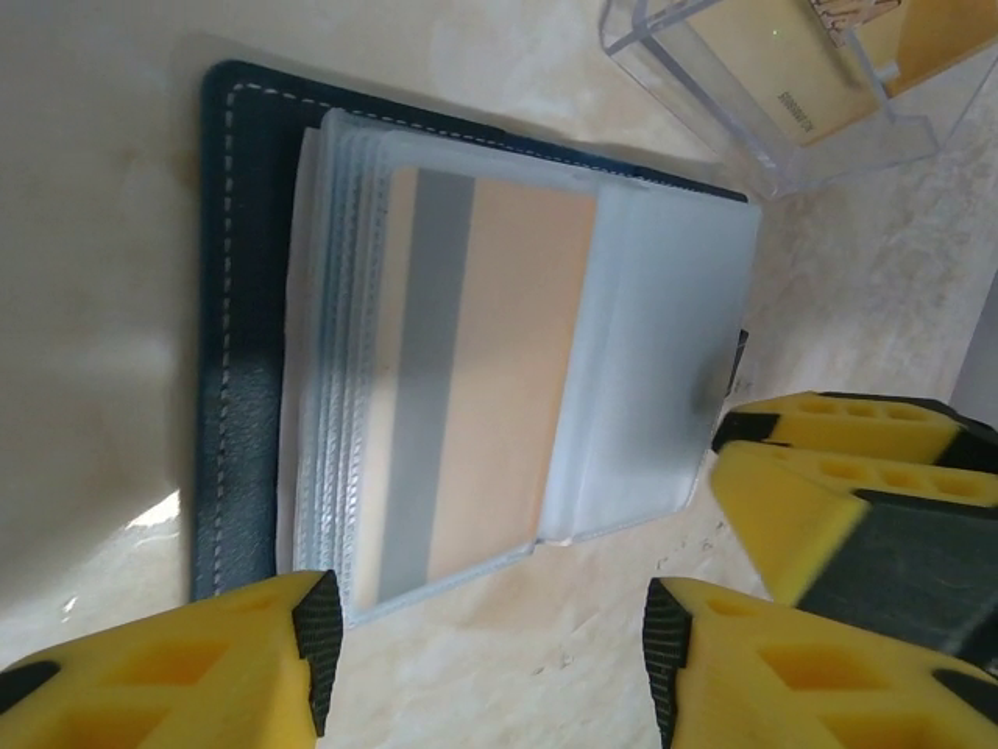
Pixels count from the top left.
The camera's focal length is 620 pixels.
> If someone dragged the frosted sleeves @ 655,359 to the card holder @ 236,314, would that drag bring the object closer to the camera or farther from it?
closer
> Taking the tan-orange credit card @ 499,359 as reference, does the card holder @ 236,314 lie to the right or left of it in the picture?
left
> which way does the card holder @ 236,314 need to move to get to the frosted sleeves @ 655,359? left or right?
right
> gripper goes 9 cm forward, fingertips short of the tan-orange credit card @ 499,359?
No
